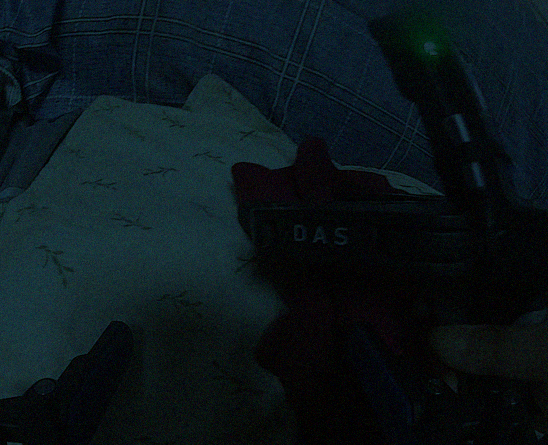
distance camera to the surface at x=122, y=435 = 84 millimetres
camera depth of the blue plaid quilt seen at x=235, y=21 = 238 millimetres
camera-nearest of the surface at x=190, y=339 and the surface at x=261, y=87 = the surface at x=190, y=339
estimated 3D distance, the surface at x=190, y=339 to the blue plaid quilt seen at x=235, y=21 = 270 millimetres
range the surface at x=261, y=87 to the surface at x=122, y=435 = 290 millimetres
